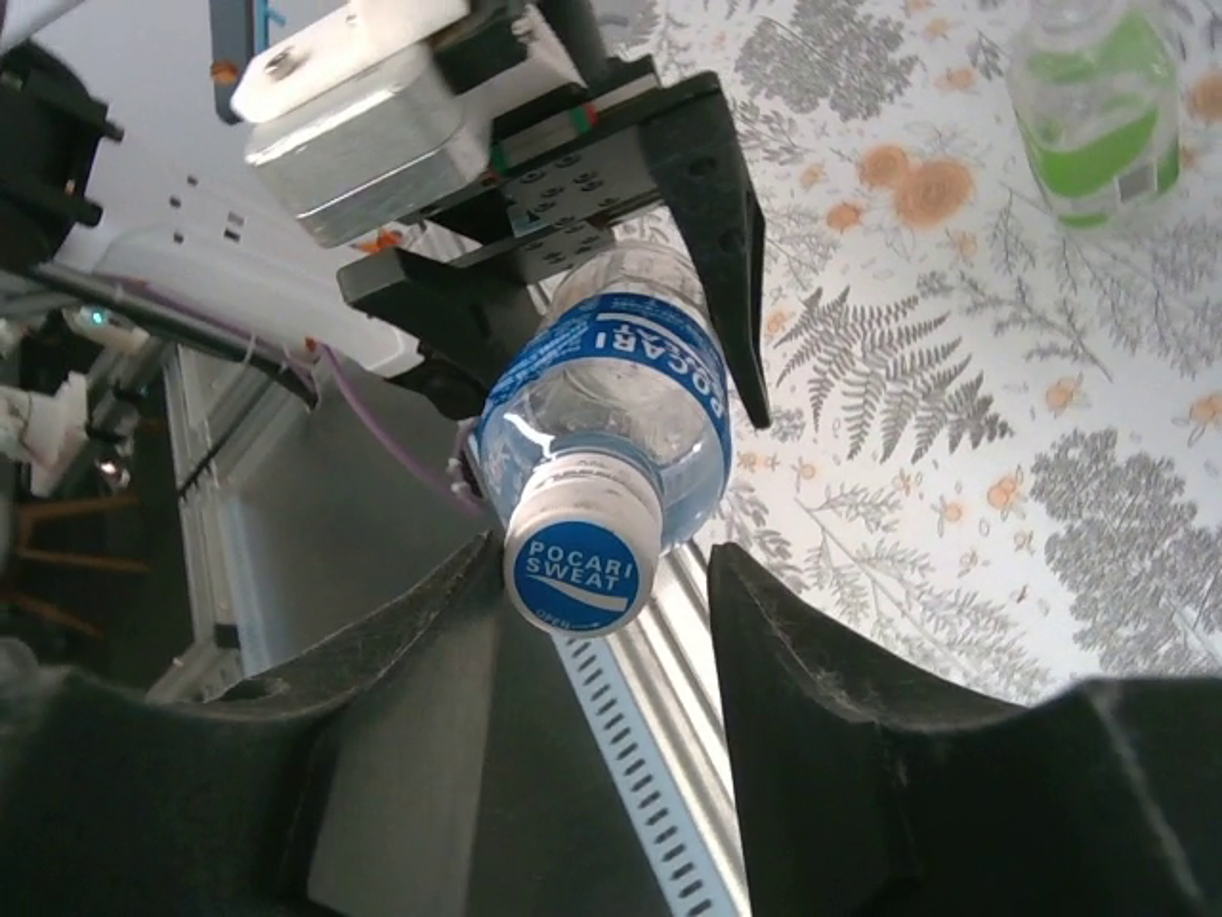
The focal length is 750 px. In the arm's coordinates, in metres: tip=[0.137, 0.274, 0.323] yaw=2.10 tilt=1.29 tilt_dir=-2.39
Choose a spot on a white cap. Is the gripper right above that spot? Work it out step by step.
White cap: at (573, 554)
Spot straight below the gripper: (605, 552)
Error right in the image ≈ -0.001 m
Error up in the image ≈ -0.002 m
Image right, in the arm's axes = (cos(yaw), sin(yaw)) = (cos(2.10), sin(2.10)) = (-0.505, 0.863)
Image up, in the arm's axes = (-sin(yaw), cos(yaw)) = (-0.863, -0.505)
Move = error right · image right + error up · image up = -0.001 · (-0.505, 0.863) + (-0.002) · (-0.863, -0.505) = (0.002, 0.000) m
Goal = tip + move = (0.137, 0.274) + (0.002, 0.000) = (0.139, 0.274) m
Length of the move = √(0.002² + 0.000²) = 0.002 m
Lined up (within 0.02 m)? 0.002 < 0.02, so yes
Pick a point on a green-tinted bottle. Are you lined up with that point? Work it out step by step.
Green-tinted bottle: at (1098, 96)
Spot straight below the gripper: (605, 552)
Error right in the image ≈ 0.108 m
Error up in the image ≈ 0.214 m
Image right, in the arm's axes = (cos(yaw), sin(yaw)) = (cos(2.10), sin(2.10)) = (-0.505, 0.863)
Image up, in the arm's axes = (-sin(yaw), cos(yaw)) = (-0.863, -0.505)
Move = error right · image right + error up · image up = 0.108 · (-0.505, 0.863) + 0.214 · (-0.863, -0.505) = (-0.239, -0.015) m
Goal = tip + move = (0.137, 0.274) + (-0.239, -0.015) = (-0.102, 0.259) m
Length of the move = √((-0.239)² + (-0.015)²) = 0.239 m
Lined up (within 0.02 m)? 0.239 ≥ 0.02, so no
